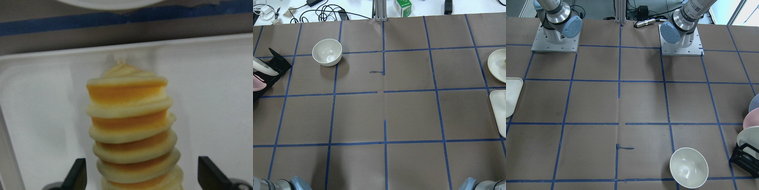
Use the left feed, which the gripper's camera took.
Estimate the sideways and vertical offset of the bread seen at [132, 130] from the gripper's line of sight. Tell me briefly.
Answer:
8mm left and 39mm up, then it's aligned.
